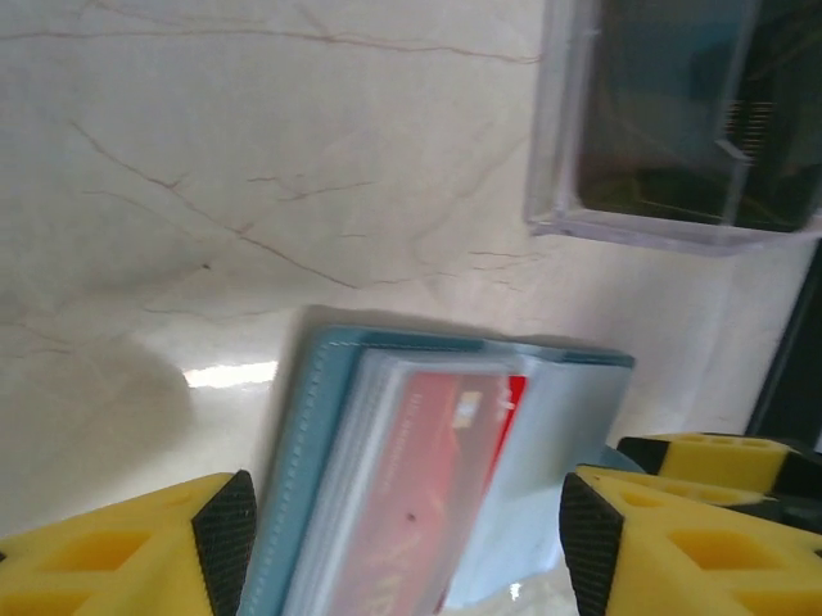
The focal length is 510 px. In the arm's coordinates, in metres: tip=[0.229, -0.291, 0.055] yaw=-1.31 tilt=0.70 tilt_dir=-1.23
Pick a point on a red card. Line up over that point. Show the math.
Red card: pixel (437, 462)
Where the gripper would land: (314, 419)
Gap right in the picture ~ 0.031 m
Gap up in the picture ~ -0.023 m
Picture right, in the arm's axes = (cos(yaw), sin(yaw)) = (cos(-1.31), sin(-1.31)) = (0.258, -0.966)
Picture up, in the arm's axes = (-sin(yaw), cos(yaw)) = (0.966, 0.258)
Move = gap right * picture right + gap up * picture up = 0.031 * (0.258, -0.966) + (-0.023) * (0.966, 0.258) = (-0.014, -0.036) m
New position = tip + move = (0.229, -0.291) + (-0.014, -0.036) = (0.215, -0.327) m
Distance to move = sqrt((-0.014)**2 + (-0.036)**2) = 0.039 m
Lined up before the move (within 0.02 m)? 0.039 >= 0.02, so no
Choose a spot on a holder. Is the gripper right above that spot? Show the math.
Holder: pixel (302, 436)
Where the gripper would land: (314, 419)
Gap right in the picture ~ -0.003 m
Gap up in the picture ~ -0.003 m
Picture right, in the arm's axes = (cos(yaw), sin(yaw)) = (cos(-1.31), sin(-1.31)) = (0.258, -0.966)
Picture up, in the arm's axes = (-sin(yaw), cos(yaw)) = (0.966, 0.258)
Move = gap right * picture right + gap up * picture up = -0.003 * (0.258, -0.966) + (-0.003) * (0.966, 0.258) = (-0.004, 0.002) m
New position = tip + move = (0.229, -0.291) + (-0.004, 0.002) = (0.225, -0.289) m
Distance to move = sqrt((-0.004)**2 + 0.002**2) = 0.004 m
Lined up (within 0.02 m)? 0.004 < 0.02, so yes
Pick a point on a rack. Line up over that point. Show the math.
Rack: pixel (681, 116)
Where the gripper would land: (314, 419)
Gap right in the picture ~ 0.087 m
Gap up in the picture ~ 0.064 m
Picture right, in the arm's axes = (cos(yaw), sin(yaw)) = (cos(-1.31), sin(-1.31)) = (0.258, -0.966)
Picture up, in the arm's axes = (-sin(yaw), cos(yaw)) = (0.966, 0.258)
Move = gap right * picture right + gap up * picture up = 0.087 * (0.258, -0.966) + 0.064 * (0.966, 0.258) = (0.084, -0.068) m
New position = tip + move = (0.229, -0.291) + (0.084, -0.068) = (0.313, -0.359) m
Distance to move = sqrt(0.084**2 + (-0.068)**2) = 0.108 m
Lined up before the move (within 0.02 m)? 0.108 >= 0.02, so no
